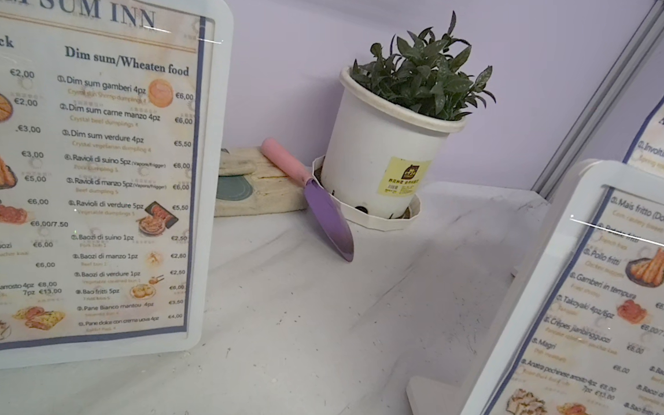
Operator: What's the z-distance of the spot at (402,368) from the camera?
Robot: I'd estimate 33.7 cm.
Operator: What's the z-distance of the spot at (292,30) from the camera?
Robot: I'd estimate 53.3 cm.
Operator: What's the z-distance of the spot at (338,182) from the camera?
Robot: I'd estimate 52.9 cm.
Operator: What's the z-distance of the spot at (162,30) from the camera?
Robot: I'd estimate 20.4 cm.
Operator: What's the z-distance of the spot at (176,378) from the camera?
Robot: I'd estimate 25.8 cm.
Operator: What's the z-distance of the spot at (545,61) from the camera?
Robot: I'd estimate 73.4 cm.
